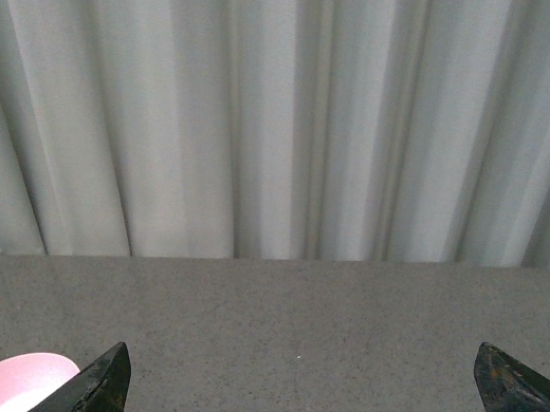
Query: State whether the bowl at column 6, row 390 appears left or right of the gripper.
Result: Left.
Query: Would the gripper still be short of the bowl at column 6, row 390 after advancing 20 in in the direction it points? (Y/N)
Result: N.
